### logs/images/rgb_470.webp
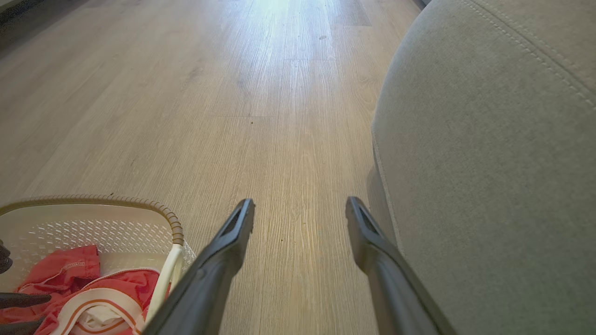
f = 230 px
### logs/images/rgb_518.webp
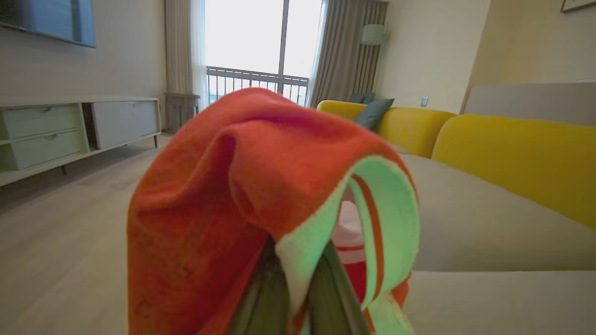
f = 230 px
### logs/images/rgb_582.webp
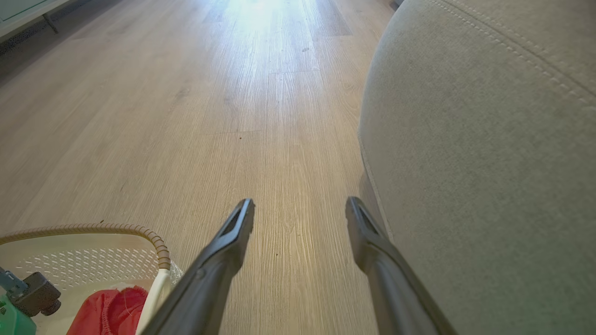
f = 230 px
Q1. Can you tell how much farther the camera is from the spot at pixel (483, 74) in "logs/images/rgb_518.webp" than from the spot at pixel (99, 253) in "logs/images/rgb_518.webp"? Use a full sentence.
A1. The difference in camera distance, the spot at pixel (483, 74) in "logs/images/rgb_518.webp" minus the spot at pixel (99, 253) in "logs/images/rgb_518.webp", is 105.0 cm.

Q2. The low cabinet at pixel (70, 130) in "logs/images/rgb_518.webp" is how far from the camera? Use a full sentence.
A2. Along the camera's viewing axis, the low cabinet at pixel (70, 130) in "logs/images/rgb_518.webp" is 139.5 cm out.

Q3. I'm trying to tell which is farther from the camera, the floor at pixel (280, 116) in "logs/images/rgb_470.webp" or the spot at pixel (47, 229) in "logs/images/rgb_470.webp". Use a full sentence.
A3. From the camera's viewpoint, the farther of the floor at pixel (280, 116) in "logs/images/rgb_470.webp" and the spot at pixel (47, 229) in "logs/images/rgb_470.webp" is the floor at pixel (280, 116) in "logs/images/rgb_470.webp".

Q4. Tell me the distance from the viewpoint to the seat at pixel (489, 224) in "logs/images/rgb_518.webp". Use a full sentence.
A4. The estimated depth of the seat at pixel (489, 224) in "logs/images/rgb_518.webp" from the camera is 67.5 cm.

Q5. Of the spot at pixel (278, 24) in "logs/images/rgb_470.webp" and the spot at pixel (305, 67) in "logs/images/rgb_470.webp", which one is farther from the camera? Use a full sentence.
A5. Depth comparison of the spot at pixel (305, 67) in "logs/images/rgb_470.webp" and the spot at pixel (278, 24) in "logs/images/rgb_470.webp": the farther is the spot at pixel (278, 24) in "logs/images/rgb_470.webp".

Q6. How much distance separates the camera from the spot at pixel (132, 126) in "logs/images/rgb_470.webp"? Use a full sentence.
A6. From where the picture was taken, the spot at pixel (132, 126) in "logs/images/rgb_470.webp" is about 61.8 cm away.

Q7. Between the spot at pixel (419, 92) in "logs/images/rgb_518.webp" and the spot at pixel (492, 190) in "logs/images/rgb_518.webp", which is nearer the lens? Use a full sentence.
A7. Between the spot at pixel (492, 190) in "logs/images/rgb_518.webp" and the spot at pixel (419, 92) in "logs/images/rgb_518.webp", the lens is nearest to the spot at pixel (492, 190) in "logs/images/rgb_518.webp".

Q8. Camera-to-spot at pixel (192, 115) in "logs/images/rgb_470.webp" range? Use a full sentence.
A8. The distance between the lens and the spot at pixel (192, 115) in "logs/images/rgb_470.webp" is 63.9 cm.

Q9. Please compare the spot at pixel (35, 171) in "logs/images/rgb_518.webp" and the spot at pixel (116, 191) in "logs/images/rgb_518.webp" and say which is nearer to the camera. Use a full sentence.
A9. Looking at the spot at pixel (35, 171) in "logs/images/rgb_518.webp" and the spot at pixel (116, 191) in "logs/images/rgb_518.webp", the camera sits closer to the spot at pixel (35, 171) in "logs/images/rgb_518.webp".

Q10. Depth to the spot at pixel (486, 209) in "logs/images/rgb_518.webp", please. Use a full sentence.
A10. The spot at pixel (486, 209) in "logs/images/rgb_518.webp" is at a depth of 76.1 cm.

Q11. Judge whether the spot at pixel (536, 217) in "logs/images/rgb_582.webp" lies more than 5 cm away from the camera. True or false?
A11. true

